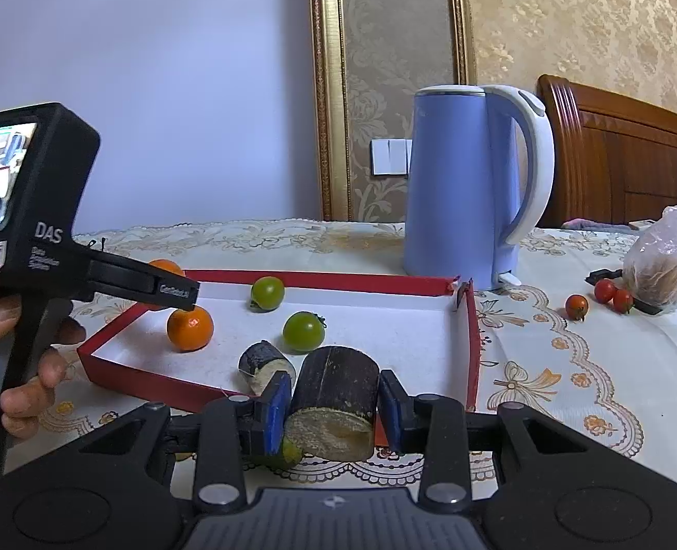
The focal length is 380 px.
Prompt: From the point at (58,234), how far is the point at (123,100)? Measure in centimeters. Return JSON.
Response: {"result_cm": 106.1}

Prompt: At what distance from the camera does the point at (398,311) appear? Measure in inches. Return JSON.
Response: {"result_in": 15.1}

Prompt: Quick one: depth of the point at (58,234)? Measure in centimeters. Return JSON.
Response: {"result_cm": 12.7}

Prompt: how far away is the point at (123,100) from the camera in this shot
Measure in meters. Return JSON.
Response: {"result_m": 0.916}

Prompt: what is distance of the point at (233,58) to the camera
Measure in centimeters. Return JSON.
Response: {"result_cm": 90.1}

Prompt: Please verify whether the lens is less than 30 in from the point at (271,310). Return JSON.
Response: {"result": true}

